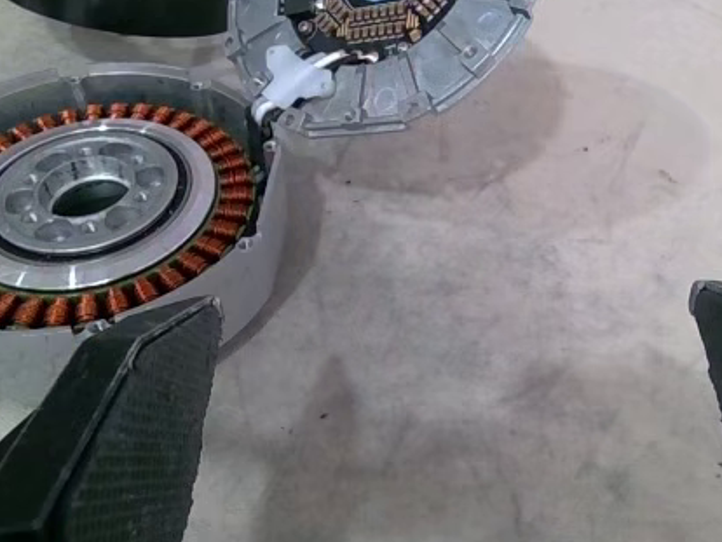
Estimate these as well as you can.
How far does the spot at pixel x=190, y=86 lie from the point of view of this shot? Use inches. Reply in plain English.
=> 7.5 in from the camera.
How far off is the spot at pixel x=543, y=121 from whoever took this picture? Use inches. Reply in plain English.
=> It's about 8.4 in away.
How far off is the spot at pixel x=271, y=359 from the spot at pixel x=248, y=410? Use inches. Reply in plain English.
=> roughly 0.5 in
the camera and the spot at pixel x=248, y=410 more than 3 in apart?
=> yes
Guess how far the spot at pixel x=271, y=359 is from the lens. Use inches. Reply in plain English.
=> About 6.1 in from the camera.
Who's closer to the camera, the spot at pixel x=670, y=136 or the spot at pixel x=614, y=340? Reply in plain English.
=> It's the spot at pixel x=614, y=340.
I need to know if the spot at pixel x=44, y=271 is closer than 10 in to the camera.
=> yes
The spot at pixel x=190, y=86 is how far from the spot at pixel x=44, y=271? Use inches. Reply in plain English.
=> Just about 2.8 in.
